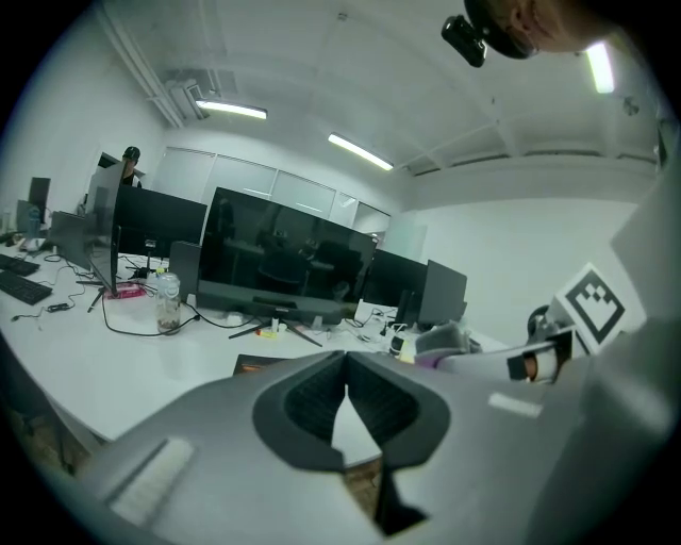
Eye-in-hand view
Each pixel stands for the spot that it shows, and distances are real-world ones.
The distance of the point at [232, 392] from the point at [281, 309] is about 0.56m.
Out of the point at [359, 207] and the point at [232, 182], the one further from the camera is the point at [359, 207].
The depth at the point at [281, 309] is 0.56m.
Seen from the camera, of the point at [296, 127] and the point at [434, 197] the further one is the point at [434, 197].
Measured from the camera, the point at [316, 180] is 2.94m away.
The z-distance from the camera to the point at [232, 392] is 0.05m.
